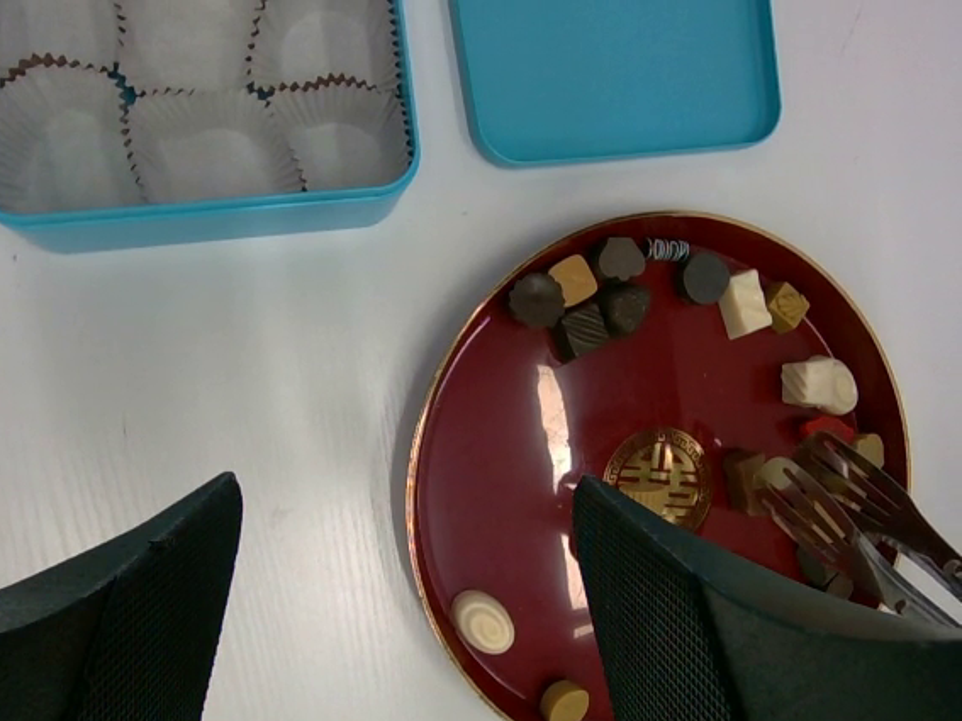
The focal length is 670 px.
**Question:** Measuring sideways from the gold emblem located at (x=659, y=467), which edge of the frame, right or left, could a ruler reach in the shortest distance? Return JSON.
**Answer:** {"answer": "right"}

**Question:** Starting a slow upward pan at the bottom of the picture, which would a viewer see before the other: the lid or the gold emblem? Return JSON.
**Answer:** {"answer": "the gold emblem"}

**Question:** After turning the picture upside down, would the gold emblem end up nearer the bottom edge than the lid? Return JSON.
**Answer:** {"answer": "no"}

